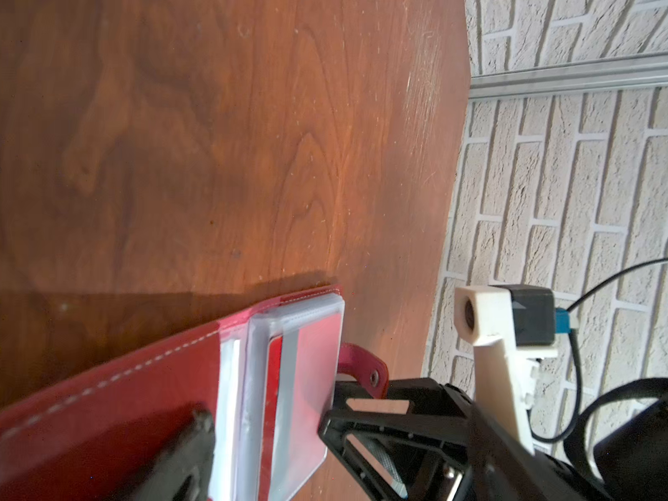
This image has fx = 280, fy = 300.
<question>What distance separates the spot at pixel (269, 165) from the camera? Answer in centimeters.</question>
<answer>approximately 12.2 cm</answer>
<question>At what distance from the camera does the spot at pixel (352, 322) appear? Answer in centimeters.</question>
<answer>approximately 22.2 cm</answer>
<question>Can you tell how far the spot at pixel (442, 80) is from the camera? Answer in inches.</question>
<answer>approximately 14.2 in</answer>
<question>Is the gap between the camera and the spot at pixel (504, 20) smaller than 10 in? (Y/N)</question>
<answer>N</answer>
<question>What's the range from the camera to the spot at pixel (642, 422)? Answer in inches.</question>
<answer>approximately 5.6 in</answer>
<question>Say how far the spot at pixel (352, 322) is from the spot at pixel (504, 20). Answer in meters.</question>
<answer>approximately 0.514 m</answer>
